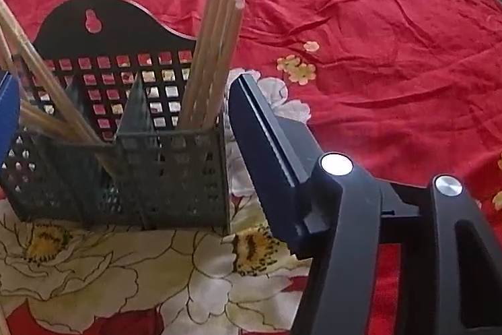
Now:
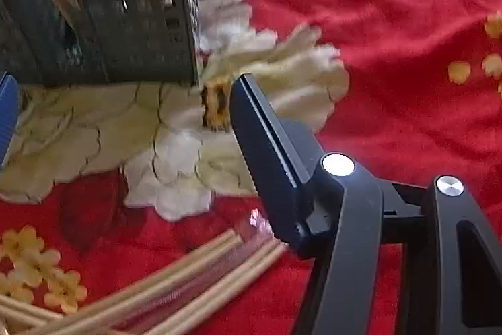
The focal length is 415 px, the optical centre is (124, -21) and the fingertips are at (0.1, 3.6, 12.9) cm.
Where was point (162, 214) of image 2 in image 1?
out of view
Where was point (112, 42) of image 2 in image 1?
[152, 197]
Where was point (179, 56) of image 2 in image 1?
[213, 208]
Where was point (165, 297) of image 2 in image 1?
out of view
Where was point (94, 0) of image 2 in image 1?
[138, 166]
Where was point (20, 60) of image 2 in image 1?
[61, 201]
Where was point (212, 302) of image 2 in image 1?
out of view
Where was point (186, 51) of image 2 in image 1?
[220, 203]
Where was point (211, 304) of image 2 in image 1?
out of view
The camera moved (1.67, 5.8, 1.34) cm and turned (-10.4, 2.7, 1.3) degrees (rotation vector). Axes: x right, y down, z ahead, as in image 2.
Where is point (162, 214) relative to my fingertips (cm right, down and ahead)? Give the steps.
In image 1: out of view, so can't triangulate
Depth by eye ≈ 19.1 cm
Right of the camera ≈ 2.0 cm
Down from the camera ≈ 12.3 cm
Offset = (right, down, depth) - fingertips = (2.0, 12.3, 19.1) - (0.1, 3.6, 12.9) = (1.9, 8.7, 6.2) cm
Between the fingers? no
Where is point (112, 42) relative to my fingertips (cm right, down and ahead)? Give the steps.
In image 1: (152, 197)
Lens distortion: too large to triangulate
Depth by eye ≈ 25.7 cm
Right of the camera = (x - centre x) · depth / focal length = (112 - 124) · 25.7 / 415 = -0.7 cm
Down from the camera = (y - centre y) · depth / focal length = (42 - (-21)) · 25.7 / 415 = 3.9 cm
Offset = (right, down, depth) - fingertips = (-0.7, 3.9, 25.7) - (0.1, 3.6, 12.9) = (-0.8, 0.3, 12.8) cm
Between the fingers? no
